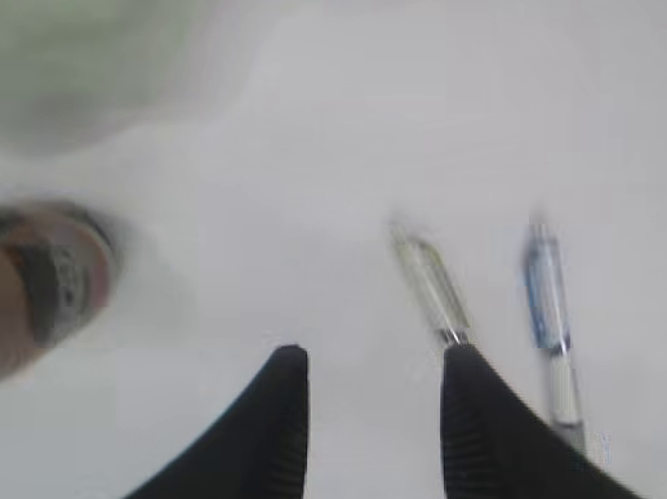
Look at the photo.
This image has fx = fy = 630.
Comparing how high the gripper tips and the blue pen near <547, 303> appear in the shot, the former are lower.
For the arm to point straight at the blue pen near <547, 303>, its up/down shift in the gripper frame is 60 mm down.
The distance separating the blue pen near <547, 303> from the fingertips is 177 mm.
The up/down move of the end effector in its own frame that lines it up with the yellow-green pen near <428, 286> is 51 mm down.
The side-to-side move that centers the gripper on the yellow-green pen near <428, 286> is 25 mm right.
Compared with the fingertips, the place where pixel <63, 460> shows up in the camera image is lower.
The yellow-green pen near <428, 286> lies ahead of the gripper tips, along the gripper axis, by 145 mm.
